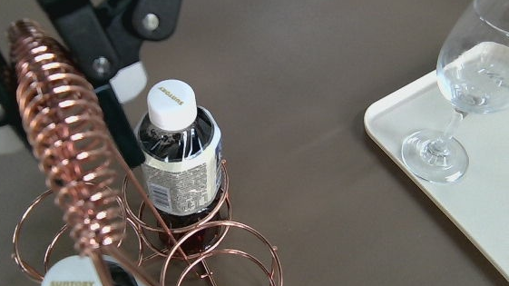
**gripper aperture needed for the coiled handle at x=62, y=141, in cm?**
Just about 1.9 cm.

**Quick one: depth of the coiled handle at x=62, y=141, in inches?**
The camera is 4.3 in from the coiled handle at x=62, y=141.

